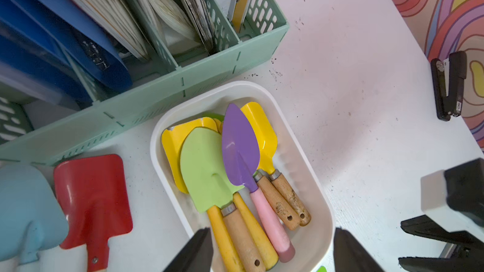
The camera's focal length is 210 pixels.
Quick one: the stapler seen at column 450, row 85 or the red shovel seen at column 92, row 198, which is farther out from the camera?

stapler

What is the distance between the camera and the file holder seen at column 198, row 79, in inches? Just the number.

10.6

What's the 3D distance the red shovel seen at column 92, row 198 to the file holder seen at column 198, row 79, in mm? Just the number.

179

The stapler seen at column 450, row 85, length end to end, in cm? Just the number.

14.3

